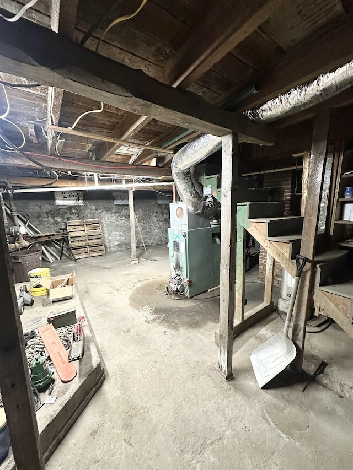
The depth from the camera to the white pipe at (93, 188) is three hundred seventy-two centimetres.
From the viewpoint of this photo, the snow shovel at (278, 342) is one hundred ninety-five centimetres away.
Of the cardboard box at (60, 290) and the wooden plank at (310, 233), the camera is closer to the wooden plank.
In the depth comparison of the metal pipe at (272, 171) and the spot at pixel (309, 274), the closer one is the spot at pixel (309, 274).
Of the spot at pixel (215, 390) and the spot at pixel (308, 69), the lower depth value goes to the spot at pixel (308, 69).
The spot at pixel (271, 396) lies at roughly one hundred seventy-five centimetres from the camera.
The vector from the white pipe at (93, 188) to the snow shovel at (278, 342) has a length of three hundred thirty-one centimetres.
